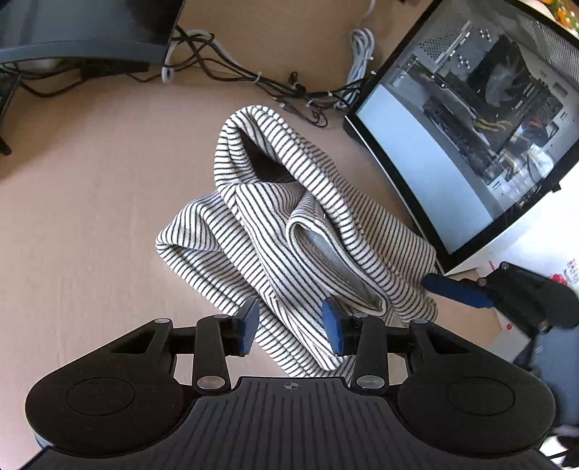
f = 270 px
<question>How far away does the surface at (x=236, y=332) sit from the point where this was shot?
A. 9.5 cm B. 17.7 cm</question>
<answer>A</answer>
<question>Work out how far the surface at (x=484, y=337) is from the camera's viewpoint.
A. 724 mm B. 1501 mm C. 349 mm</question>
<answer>C</answer>
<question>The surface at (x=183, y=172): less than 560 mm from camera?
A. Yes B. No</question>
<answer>A</answer>
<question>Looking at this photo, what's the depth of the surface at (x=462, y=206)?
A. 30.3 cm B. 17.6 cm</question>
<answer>A</answer>
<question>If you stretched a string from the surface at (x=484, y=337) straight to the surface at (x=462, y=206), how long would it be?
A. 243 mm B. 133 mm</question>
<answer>A</answer>
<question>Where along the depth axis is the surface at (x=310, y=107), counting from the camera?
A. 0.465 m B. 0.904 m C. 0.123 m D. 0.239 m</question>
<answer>A</answer>
